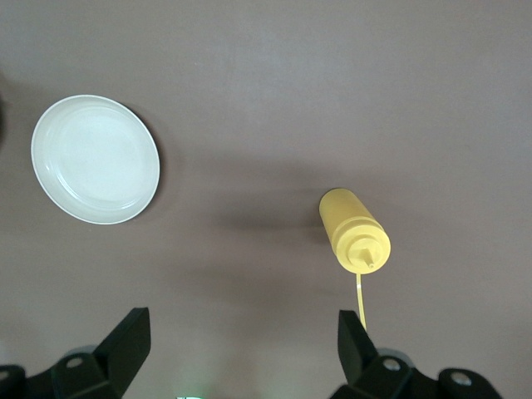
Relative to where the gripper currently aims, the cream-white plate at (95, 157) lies 25.9 cm left and 8.8 cm up.
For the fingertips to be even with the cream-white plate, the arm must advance 35.7 cm.
